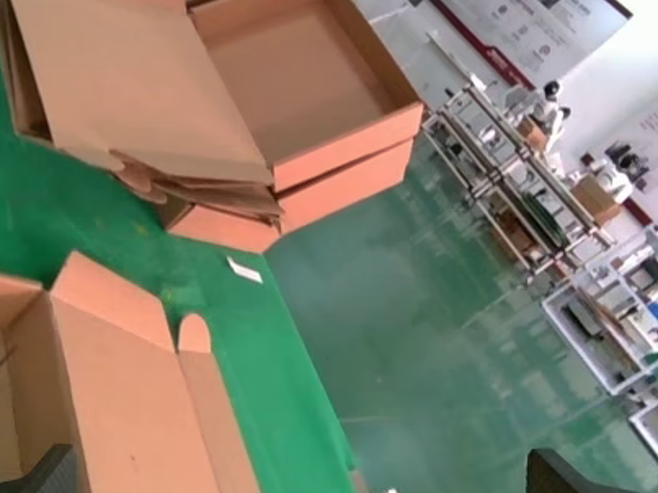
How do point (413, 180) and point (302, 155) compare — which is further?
point (413, 180)

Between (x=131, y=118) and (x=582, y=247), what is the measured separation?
6012 millimetres

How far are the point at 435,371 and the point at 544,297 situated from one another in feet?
9.338

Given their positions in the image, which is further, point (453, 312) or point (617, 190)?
point (617, 190)

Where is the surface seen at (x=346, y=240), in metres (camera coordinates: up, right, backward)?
(0.037, 0.096, -3.647)

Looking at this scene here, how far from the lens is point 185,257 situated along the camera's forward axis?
741mm

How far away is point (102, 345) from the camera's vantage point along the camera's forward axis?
496 mm

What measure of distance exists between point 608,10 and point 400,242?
407.7 centimetres

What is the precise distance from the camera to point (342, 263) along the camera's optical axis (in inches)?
133.77

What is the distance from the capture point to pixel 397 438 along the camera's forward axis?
2.629m

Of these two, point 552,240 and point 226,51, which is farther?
point 552,240

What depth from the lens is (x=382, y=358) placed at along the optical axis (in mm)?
3011

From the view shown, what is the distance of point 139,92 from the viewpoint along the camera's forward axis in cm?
59.1

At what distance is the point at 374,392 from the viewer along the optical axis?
2.746 meters

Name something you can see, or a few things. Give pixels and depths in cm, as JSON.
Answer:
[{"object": "lid", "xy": [134, 413], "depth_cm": 48.6}]

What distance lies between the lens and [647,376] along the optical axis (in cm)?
508.6

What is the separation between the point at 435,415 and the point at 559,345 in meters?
2.700

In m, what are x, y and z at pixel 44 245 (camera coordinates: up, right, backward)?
(0.001, -0.262, -0.572)
